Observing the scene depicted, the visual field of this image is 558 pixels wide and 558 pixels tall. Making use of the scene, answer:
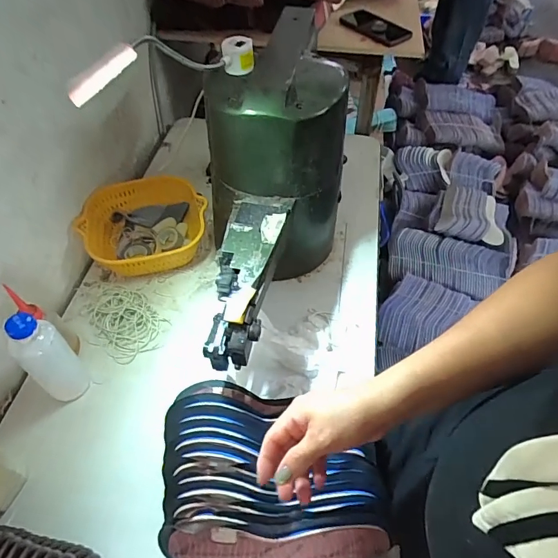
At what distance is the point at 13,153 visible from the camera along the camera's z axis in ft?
1.85

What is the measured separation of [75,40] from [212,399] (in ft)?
1.79

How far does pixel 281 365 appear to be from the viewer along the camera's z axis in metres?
0.63

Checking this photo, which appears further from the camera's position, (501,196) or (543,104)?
(543,104)

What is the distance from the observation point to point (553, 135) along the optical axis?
67.36 inches

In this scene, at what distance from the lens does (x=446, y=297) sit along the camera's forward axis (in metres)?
1.29

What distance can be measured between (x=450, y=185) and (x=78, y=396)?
4.767 ft

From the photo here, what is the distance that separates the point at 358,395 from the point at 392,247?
1.19 m

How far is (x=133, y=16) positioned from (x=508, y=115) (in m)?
1.94

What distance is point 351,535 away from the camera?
18.11 inches

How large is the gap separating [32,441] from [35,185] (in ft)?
1.19

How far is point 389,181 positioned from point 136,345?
4.486 ft

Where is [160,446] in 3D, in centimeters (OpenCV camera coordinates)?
(-16.7, 23.6, 58.3)

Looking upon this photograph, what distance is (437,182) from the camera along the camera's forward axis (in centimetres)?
170.2

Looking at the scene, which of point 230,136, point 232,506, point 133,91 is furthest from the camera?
point 133,91

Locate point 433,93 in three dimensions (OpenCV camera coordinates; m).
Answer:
(0.780, -0.940, 2.098)

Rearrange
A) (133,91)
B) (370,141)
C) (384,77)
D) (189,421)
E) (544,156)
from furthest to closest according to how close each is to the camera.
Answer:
(384,77)
(544,156)
(370,141)
(133,91)
(189,421)

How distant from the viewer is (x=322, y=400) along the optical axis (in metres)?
0.39

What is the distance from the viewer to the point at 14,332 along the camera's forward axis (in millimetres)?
488

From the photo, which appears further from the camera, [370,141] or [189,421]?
[370,141]

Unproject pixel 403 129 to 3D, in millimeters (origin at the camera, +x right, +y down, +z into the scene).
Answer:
(577, -696, 1929)

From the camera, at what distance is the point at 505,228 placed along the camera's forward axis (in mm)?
1502

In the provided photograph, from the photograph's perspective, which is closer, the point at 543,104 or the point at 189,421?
the point at 189,421
